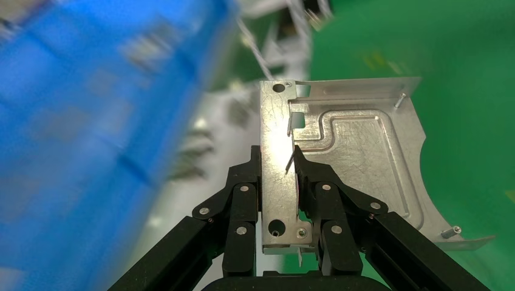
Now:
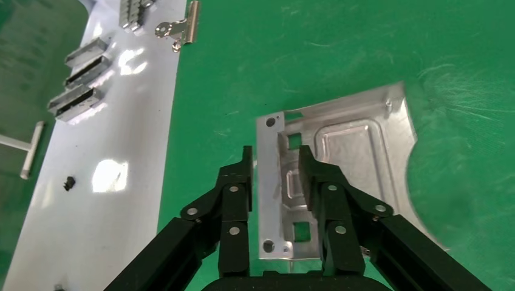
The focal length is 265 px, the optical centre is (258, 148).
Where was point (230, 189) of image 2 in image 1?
on the gripper
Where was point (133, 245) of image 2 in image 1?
out of view
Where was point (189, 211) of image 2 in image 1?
on the gripper
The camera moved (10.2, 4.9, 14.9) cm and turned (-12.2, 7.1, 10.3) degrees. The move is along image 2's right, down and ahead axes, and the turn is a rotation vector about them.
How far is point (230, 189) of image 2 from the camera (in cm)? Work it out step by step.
Match in image 1: it moves with the camera, so can't triangulate
Depth ≈ 12.1 cm
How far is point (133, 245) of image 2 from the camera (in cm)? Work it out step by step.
Match in image 1: out of view, so can't triangulate
Depth ≈ 39.1 cm
